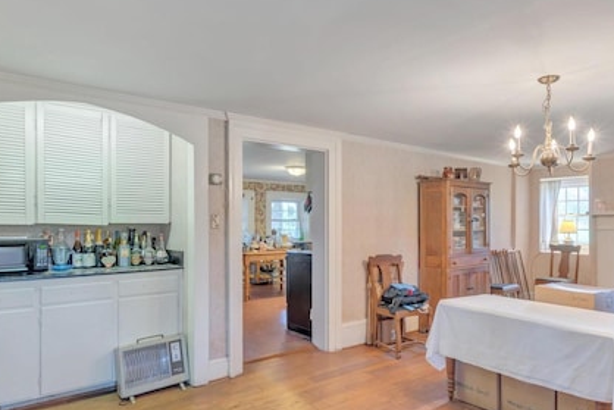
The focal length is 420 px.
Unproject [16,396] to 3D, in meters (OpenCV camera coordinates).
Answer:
(-2.01, 1.34, 3.10)

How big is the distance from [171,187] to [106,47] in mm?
1844

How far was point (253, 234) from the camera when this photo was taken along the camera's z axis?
8.37 m

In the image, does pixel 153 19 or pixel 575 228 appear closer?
pixel 153 19

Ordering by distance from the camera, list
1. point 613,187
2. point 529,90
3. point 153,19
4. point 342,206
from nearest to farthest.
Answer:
point 153,19, point 529,90, point 342,206, point 613,187

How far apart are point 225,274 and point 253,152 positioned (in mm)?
2498

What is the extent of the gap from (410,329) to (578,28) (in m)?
3.77

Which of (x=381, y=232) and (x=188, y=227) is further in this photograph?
(x=381, y=232)

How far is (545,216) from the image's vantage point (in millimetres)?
6330

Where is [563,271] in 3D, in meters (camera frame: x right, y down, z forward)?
(3.57, 0.92, 5.57)

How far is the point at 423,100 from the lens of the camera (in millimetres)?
3142

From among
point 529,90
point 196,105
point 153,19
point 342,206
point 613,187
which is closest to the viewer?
point 153,19

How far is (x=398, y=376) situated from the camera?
3535 mm

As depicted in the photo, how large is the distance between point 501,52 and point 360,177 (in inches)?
97.5

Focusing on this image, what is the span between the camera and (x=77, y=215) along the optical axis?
367 cm

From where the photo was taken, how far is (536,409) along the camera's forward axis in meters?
2.57

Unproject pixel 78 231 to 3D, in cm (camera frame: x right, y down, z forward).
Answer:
(-199, 24, 390)

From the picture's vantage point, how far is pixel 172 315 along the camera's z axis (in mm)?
3734

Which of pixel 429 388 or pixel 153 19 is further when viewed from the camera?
pixel 429 388

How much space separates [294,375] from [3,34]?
120 inches

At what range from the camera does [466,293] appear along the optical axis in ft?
16.4

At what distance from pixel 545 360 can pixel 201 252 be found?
103 inches

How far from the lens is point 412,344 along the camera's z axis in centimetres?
443
